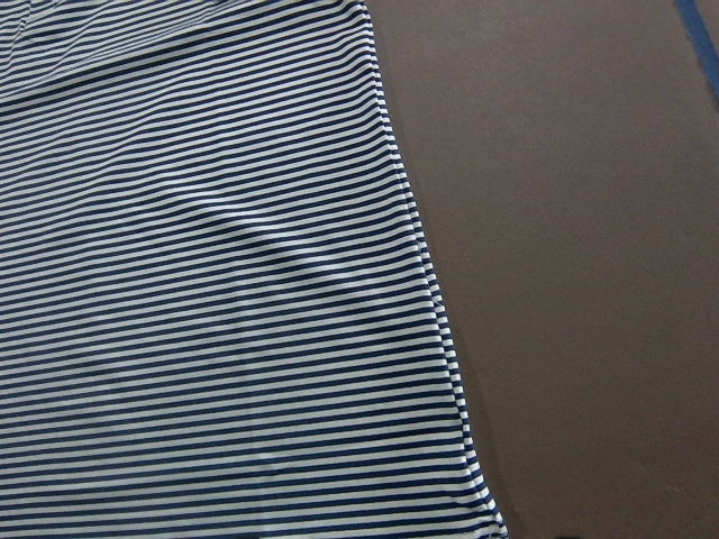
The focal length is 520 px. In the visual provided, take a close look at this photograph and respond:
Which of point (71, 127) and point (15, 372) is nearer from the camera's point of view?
point (15, 372)

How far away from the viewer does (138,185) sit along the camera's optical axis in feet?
1.13

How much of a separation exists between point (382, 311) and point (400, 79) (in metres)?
0.15

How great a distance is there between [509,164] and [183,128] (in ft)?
0.69

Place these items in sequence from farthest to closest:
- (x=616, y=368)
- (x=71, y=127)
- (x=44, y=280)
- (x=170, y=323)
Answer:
(x=71, y=127), (x=44, y=280), (x=170, y=323), (x=616, y=368)

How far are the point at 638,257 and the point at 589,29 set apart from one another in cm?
14.0

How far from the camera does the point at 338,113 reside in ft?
1.08

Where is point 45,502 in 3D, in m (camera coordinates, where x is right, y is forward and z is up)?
(-0.190, 0.312, -0.142)

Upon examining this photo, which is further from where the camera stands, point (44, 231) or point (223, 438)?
point (44, 231)

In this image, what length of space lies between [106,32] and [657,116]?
0.37m

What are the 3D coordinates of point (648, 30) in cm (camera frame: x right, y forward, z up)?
(16.6, 29.9, 13.7)

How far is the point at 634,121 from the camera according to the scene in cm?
29.0

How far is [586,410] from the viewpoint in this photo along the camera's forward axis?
0.27 m

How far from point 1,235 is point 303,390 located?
24.4 centimetres

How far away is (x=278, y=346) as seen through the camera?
30.4cm

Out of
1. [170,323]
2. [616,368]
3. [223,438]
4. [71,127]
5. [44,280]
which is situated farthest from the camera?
[71,127]

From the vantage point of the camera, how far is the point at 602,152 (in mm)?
291

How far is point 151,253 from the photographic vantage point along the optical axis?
13.09 inches

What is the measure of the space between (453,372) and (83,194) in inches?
10.60

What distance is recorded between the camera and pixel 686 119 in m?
0.28

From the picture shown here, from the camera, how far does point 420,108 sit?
1.049ft

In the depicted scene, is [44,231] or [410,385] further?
[44,231]

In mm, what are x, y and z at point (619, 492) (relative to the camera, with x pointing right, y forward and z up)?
(127, 254, -110)
